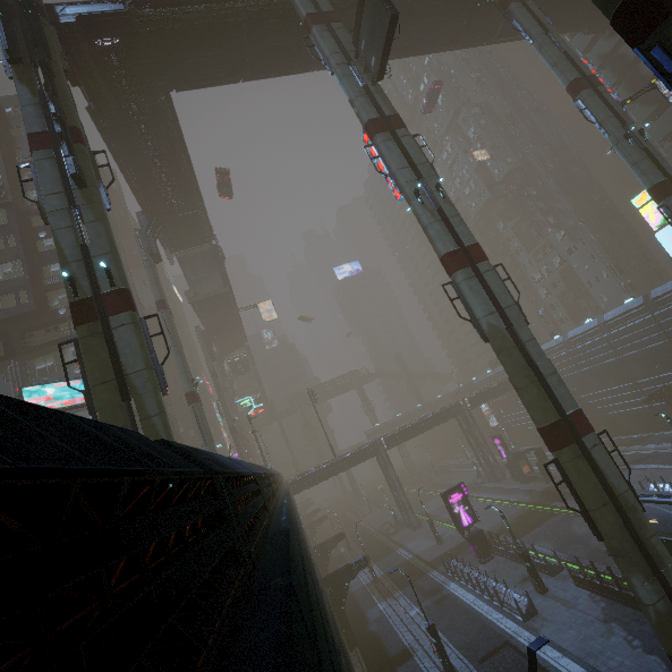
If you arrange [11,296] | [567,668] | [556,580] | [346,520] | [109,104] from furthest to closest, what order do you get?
[346,520] → [11,296] → [109,104] → [556,580] → [567,668]

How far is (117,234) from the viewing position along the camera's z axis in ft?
167

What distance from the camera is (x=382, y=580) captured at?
34860 mm

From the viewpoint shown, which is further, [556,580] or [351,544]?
[351,544]

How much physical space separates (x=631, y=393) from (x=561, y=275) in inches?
1049

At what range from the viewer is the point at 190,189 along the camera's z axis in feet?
119

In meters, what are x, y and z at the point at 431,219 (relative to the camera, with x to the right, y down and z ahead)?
(4.84, -5.87, 18.24)

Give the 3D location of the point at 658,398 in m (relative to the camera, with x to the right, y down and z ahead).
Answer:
(33.12, 6.43, 36.02)

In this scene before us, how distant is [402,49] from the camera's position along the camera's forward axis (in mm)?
31735

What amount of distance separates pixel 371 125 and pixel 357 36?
17.6 ft

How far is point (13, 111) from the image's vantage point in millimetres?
41098

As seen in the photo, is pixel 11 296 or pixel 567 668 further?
pixel 11 296

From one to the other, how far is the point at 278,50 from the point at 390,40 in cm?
1337

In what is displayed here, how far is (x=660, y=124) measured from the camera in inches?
1555

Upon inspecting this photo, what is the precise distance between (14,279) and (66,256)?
978 inches

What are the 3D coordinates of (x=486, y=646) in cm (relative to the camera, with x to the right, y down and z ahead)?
(840, 1726, 1966)

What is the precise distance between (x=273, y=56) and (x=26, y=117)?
18217 mm

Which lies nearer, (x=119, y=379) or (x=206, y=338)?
(x=119, y=379)

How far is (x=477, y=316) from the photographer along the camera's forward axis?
55.1 ft

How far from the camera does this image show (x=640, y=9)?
7.87 metres

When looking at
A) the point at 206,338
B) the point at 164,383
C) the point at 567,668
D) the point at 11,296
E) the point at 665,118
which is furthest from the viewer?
the point at 206,338

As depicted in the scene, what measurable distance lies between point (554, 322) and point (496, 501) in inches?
1441

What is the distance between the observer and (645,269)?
5385cm
